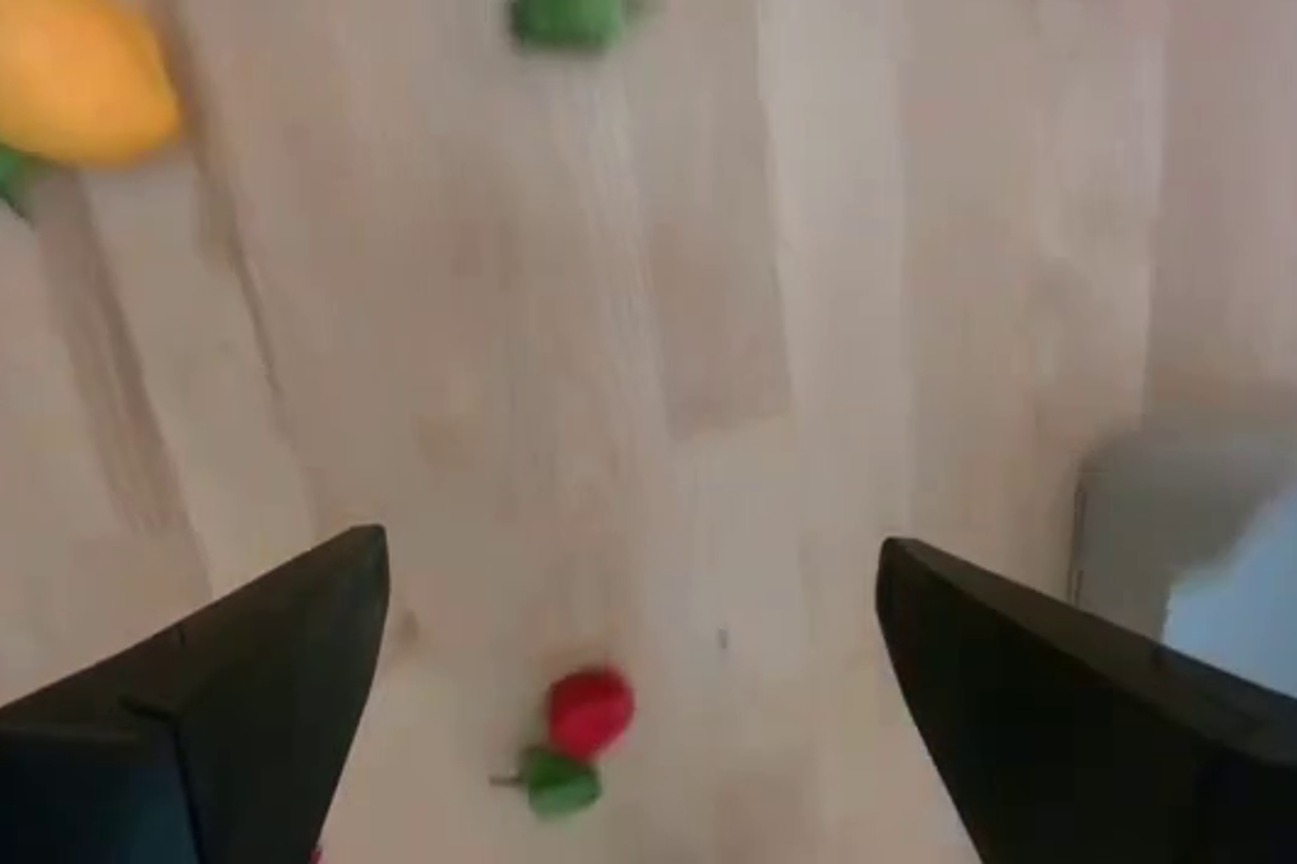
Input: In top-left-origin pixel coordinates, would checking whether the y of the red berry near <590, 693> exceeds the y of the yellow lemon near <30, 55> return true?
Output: Yes
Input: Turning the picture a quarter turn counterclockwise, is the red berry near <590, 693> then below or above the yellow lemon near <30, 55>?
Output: Above
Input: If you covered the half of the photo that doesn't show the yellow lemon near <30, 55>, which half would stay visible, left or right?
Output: Left
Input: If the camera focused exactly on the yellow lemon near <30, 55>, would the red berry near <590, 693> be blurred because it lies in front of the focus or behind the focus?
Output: Behind the focus
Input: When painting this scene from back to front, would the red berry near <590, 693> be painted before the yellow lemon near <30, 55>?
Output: Yes
